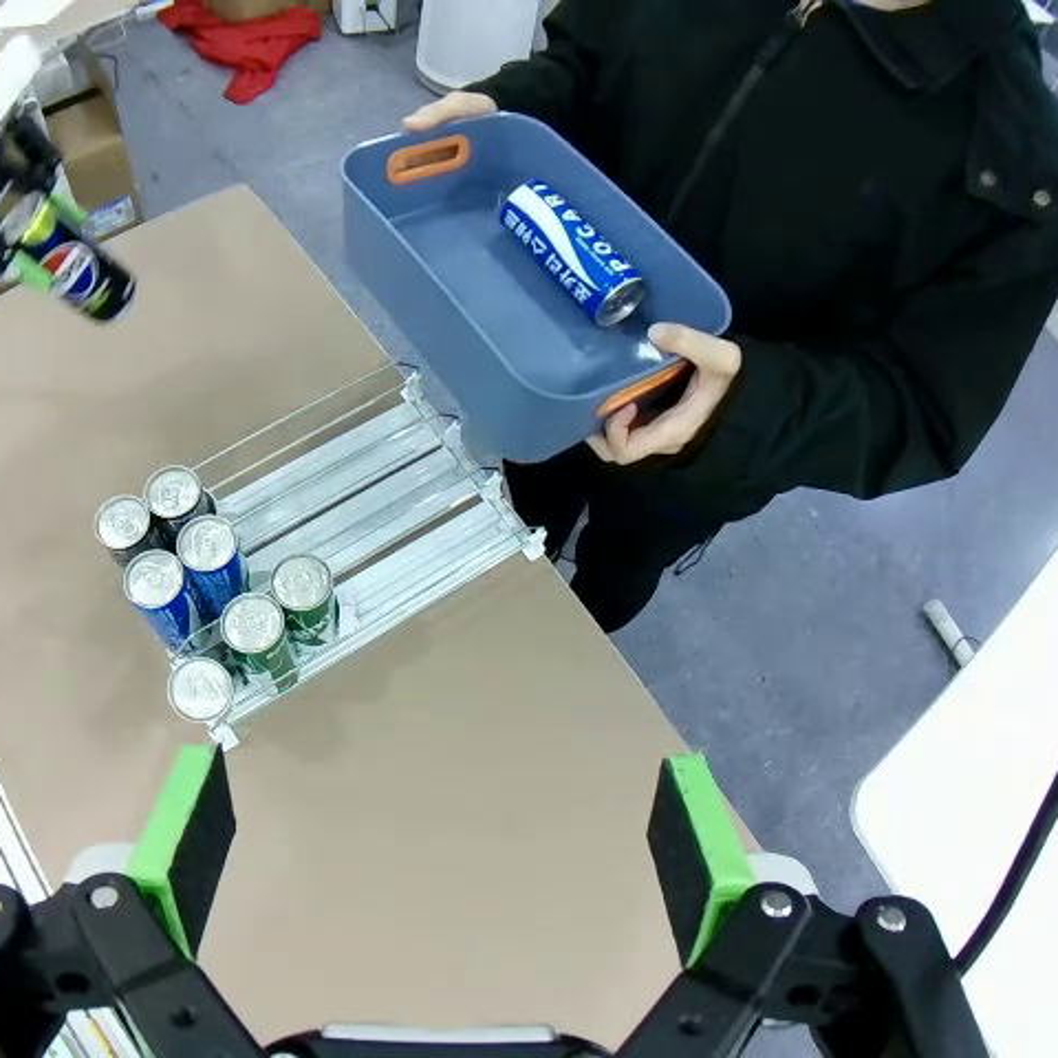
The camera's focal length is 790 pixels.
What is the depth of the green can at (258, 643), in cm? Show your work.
Actual span ≈ 4.8 cm
Opposite edges: (230, 650), (288, 636)
Apparent span = √((288 − 230)² + (650 − 636)²) = 60 px
Distance = focal length × actual span / apparent span = 790 × 4.8 / 60 = 63.2 cm
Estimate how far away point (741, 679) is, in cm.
173.3
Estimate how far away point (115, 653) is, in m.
0.74
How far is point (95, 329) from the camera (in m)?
0.90
